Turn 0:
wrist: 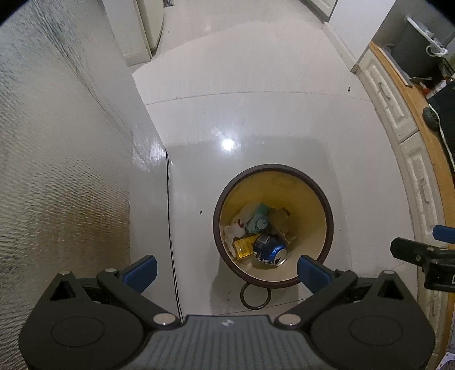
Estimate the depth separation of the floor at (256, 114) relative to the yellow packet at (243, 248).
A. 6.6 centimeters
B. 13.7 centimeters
B.
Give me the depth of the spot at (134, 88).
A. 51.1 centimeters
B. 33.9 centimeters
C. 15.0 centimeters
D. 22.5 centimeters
B.
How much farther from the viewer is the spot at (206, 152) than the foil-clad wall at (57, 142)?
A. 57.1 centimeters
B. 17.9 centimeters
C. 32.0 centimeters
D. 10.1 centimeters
A.
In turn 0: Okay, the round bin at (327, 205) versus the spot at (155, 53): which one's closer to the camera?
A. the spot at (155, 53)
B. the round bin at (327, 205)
B.
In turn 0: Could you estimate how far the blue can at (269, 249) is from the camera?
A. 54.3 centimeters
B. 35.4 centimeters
A.
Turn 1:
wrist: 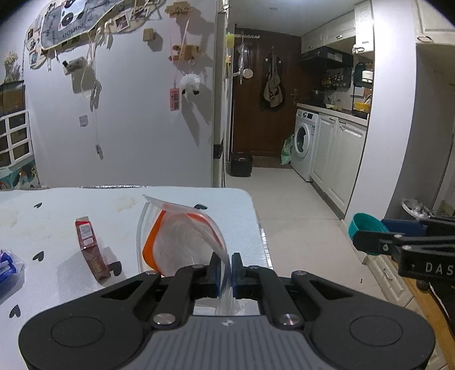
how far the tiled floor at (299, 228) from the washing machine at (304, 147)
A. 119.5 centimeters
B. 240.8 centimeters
A.
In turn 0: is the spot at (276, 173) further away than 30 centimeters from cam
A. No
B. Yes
B.
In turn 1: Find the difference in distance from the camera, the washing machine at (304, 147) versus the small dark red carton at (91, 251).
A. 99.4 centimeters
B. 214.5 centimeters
B.
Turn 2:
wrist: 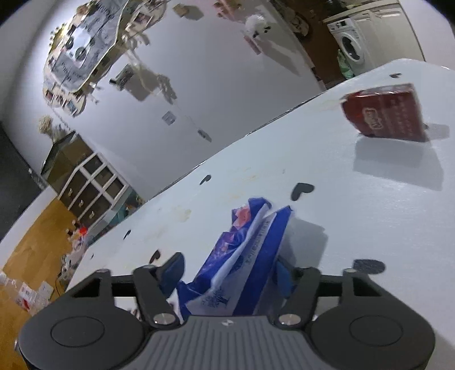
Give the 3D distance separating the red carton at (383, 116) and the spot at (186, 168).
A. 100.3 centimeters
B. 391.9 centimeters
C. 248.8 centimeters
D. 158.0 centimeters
A.
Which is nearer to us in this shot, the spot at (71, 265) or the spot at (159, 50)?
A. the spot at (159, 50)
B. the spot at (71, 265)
A.
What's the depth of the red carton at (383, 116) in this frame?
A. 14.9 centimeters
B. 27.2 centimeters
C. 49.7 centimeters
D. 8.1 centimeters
A.
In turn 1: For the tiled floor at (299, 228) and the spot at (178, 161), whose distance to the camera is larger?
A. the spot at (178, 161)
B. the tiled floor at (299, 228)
B.
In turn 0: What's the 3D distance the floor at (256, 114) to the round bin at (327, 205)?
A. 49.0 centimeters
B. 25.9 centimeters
A.
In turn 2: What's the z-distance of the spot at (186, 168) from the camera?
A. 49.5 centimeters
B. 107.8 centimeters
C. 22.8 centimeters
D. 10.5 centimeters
B.
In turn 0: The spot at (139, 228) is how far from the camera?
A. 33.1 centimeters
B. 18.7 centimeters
A.
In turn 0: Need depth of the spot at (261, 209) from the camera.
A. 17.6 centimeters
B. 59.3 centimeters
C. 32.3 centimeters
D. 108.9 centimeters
B.
